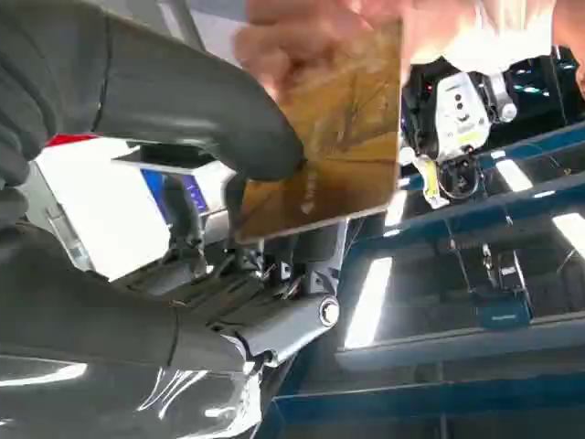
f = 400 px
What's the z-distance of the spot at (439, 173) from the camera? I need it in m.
2.00 metres
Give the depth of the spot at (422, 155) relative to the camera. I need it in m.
1.95 metres
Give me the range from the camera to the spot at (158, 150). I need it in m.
1.35 metres
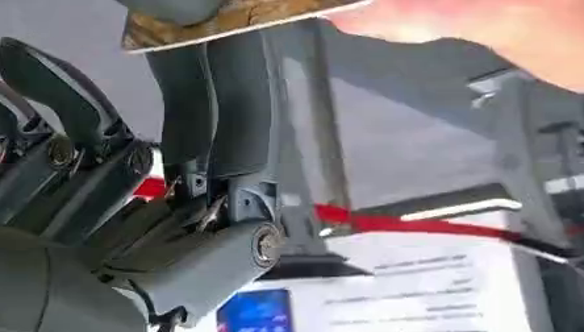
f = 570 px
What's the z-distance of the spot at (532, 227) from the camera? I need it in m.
3.06 metres
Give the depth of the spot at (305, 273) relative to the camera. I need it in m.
1.21 metres
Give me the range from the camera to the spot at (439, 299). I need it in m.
6.51 metres
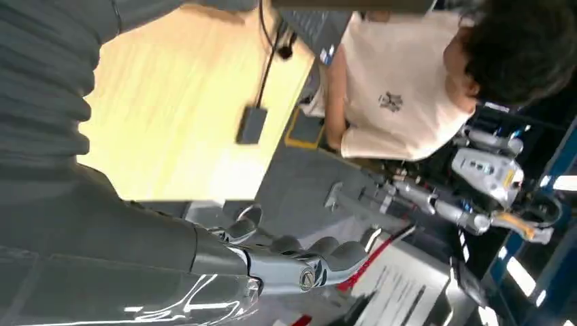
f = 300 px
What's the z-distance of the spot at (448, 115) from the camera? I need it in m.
0.81 metres
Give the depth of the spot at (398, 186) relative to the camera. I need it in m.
1.92 metres
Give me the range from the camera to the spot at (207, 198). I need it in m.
0.53 metres
